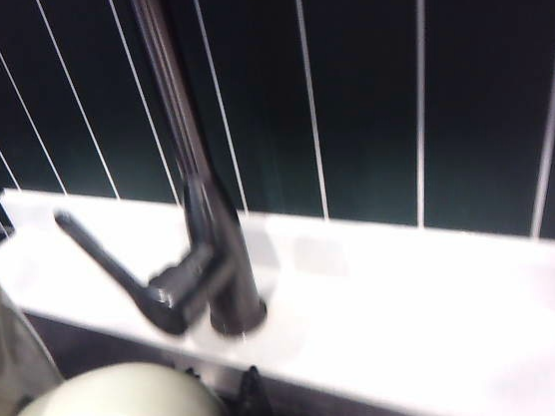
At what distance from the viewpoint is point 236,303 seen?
36.7cm

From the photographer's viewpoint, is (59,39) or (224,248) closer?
(224,248)

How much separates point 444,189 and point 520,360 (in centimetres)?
13.0

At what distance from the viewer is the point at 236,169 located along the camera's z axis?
412 mm

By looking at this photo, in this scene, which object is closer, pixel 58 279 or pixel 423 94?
pixel 423 94

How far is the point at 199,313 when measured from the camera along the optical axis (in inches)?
12.45

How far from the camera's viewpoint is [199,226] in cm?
33.3

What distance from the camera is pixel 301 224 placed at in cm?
40.8

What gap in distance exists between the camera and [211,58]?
0.358m

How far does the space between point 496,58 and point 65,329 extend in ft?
1.325

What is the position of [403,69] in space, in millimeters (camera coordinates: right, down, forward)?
(83, -92, 304)

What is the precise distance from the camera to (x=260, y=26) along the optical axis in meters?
0.327

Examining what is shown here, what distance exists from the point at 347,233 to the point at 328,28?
0.165 meters

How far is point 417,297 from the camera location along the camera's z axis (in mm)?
381

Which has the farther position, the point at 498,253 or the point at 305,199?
the point at 305,199

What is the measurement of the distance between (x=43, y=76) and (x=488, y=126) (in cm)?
40.5

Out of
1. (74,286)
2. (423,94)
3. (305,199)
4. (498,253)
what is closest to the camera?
(423,94)

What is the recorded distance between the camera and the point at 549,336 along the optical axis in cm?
33.0

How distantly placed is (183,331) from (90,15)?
0.908 feet

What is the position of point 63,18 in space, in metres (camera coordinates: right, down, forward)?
(-0.189, -0.167, 0.400)

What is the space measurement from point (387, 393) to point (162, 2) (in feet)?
0.948

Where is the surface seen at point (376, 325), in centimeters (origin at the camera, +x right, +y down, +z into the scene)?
(7.9, 9.4, 36.4)

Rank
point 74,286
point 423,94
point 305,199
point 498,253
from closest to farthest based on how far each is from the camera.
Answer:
point 423,94
point 498,253
point 305,199
point 74,286
